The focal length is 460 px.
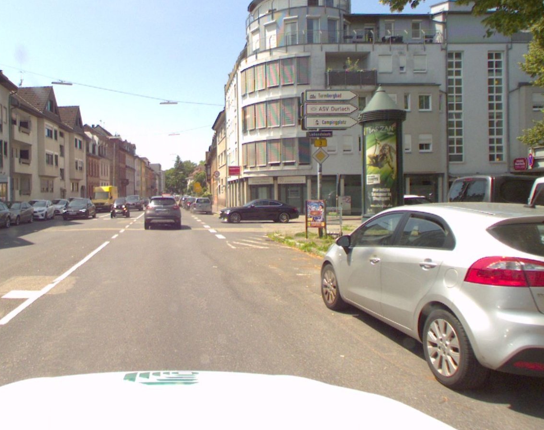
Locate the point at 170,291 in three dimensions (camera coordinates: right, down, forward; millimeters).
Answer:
(-1644, 1202, 7276)

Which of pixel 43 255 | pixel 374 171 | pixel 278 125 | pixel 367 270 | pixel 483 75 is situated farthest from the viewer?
pixel 483 75

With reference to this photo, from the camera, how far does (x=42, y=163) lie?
41884mm

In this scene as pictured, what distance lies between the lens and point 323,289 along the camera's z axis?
6.94m

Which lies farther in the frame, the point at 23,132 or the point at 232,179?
the point at 232,179

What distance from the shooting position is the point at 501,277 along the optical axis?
12.9ft

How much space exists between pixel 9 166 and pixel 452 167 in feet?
110

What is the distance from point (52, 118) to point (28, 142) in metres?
6.70

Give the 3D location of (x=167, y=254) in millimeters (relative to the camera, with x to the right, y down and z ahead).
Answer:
(-2783, 1016, 11895)

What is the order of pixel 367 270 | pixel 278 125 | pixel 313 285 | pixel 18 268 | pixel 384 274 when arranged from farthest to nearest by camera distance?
pixel 278 125 → pixel 18 268 → pixel 313 285 → pixel 367 270 → pixel 384 274

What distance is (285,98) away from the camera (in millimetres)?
33376

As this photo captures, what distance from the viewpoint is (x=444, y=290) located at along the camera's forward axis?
13.9ft

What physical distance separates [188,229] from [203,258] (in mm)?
9291

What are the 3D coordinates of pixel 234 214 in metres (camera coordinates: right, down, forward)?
(-2.33, -0.03, 27.28)

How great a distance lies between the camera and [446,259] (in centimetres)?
427

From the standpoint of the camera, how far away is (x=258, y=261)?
10.9 m

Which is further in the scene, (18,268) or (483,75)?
(483,75)

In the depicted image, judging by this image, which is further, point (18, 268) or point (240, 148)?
point (240, 148)

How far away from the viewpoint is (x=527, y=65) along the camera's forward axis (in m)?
24.9

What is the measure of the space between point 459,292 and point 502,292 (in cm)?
27

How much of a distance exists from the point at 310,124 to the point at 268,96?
18759 millimetres

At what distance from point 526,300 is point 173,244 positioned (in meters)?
11.7

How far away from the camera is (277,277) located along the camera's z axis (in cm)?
881
